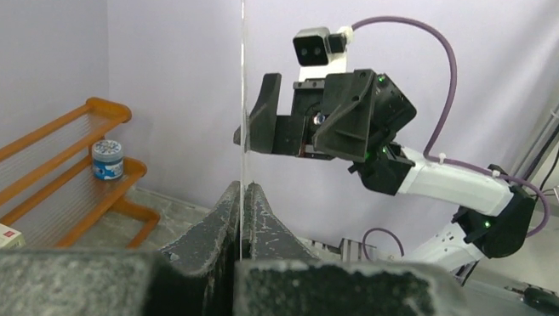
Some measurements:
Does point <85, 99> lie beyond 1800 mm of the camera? Nope.
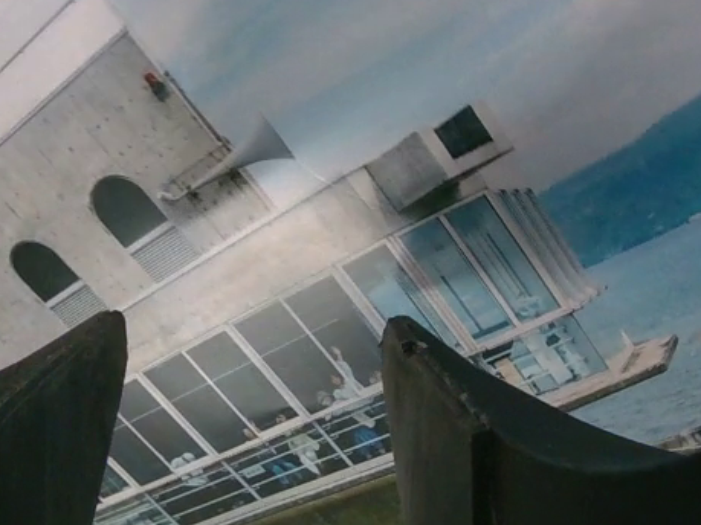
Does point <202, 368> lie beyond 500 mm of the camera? Nope.
